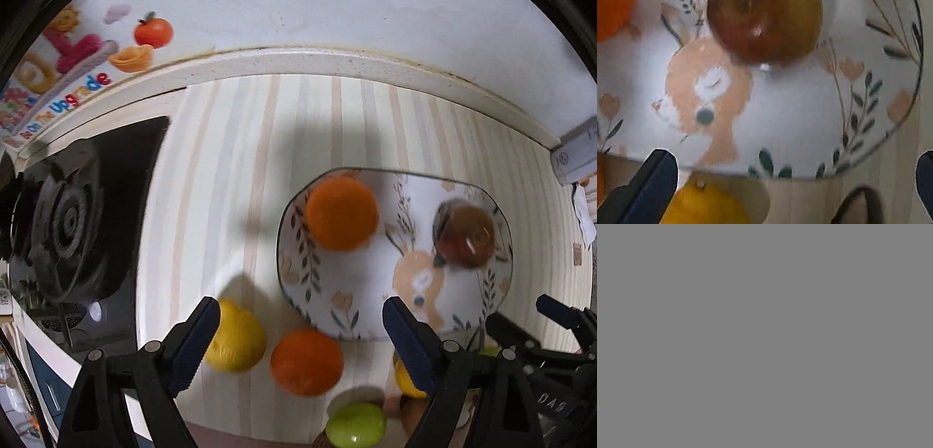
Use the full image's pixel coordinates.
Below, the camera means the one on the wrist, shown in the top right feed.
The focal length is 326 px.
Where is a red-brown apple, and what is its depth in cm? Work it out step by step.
Pixel: (768, 8)
Edges: (706, 9), (823, 9)
Size in the image = 823 − 706 = 117 px
True size ≈ 6.0 cm
Distance = focal length × true size / size in the image = 326 × 6.0 / 117 = 16.7 cm
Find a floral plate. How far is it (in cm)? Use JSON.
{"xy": [777, 107], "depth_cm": 20.3}
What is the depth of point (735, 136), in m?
0.200
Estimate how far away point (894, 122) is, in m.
0.175
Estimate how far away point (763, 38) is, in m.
0.159
